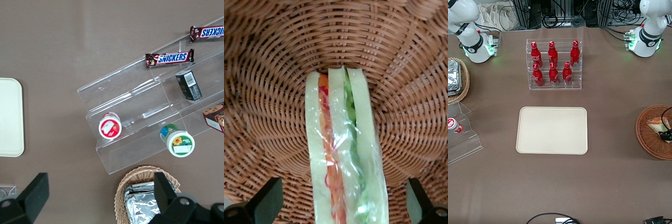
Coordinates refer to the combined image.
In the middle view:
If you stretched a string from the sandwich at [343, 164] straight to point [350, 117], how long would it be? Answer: Close to 1.3 inches.
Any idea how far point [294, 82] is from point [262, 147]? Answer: 3.7 inches or so.
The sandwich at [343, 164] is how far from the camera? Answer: The depth is 5.9 inches.
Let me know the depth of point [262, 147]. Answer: 9.7 inches, roughly.
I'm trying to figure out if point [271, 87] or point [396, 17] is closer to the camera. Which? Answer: It looks like point [396, 17] is nearer.
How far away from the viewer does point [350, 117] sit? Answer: The depth is 6.2 inches.
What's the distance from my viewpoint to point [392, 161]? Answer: Roughly 8.9 inches.
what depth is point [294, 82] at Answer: The camera is 7.7 inches from point [294, 82].
